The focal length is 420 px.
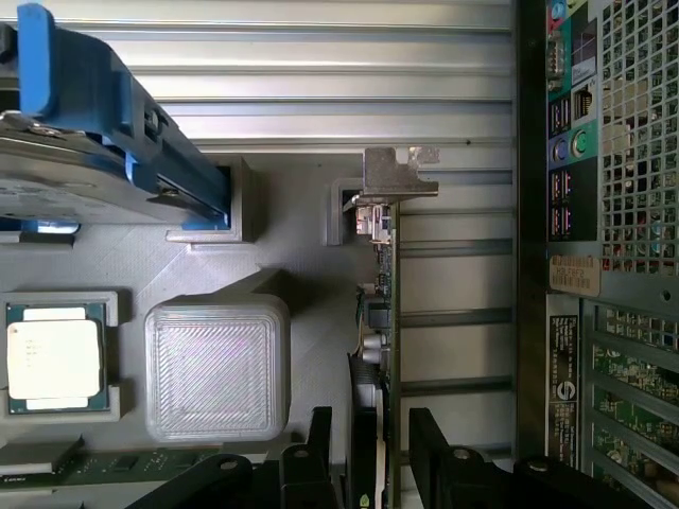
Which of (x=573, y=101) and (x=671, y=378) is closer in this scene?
(x=573, y=101)

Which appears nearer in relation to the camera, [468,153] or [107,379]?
[107,379]

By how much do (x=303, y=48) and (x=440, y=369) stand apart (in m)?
0.195

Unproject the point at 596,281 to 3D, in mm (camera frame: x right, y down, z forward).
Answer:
(113, 10, 182)

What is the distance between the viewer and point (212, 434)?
8.4 cm

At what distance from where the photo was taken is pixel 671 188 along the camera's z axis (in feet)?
0.477

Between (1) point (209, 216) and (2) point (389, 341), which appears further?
(1) point (209, 216)

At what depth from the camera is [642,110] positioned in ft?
0.516

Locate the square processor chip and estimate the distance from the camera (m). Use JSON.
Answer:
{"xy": [53, 357], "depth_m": 0.200}

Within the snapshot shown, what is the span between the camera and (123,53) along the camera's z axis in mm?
221

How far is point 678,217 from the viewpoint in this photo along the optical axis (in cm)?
14.2

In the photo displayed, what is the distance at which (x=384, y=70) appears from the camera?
0.760 feet

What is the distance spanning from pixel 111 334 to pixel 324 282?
11.4 cm

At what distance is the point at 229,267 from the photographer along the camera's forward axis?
0.223 metres

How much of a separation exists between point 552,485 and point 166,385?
0.281 feet

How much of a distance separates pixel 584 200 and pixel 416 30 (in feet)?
0.427

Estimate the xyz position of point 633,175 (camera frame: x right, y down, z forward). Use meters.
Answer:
(0.116, -0.033, 0.162)

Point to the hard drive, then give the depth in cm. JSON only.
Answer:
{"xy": [85, 160], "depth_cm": 8.8}

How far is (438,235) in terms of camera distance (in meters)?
0.236
